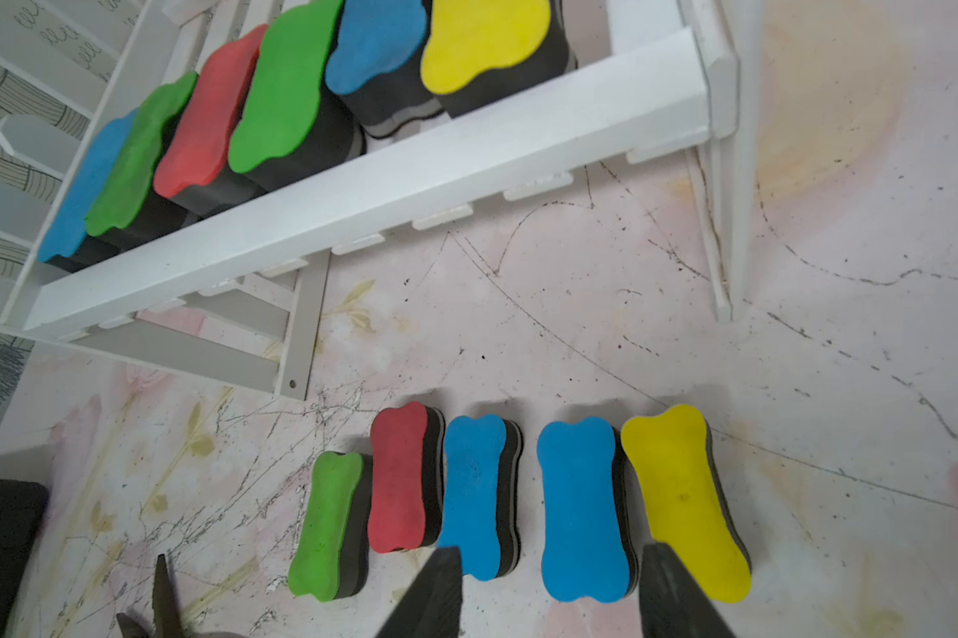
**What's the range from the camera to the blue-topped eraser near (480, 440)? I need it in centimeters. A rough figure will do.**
22

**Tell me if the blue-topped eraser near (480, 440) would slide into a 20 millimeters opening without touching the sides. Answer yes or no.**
No

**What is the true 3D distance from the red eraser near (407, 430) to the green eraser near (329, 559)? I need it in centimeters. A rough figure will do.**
7

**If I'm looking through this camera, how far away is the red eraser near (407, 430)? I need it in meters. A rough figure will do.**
0.24

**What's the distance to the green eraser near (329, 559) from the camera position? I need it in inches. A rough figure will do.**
9

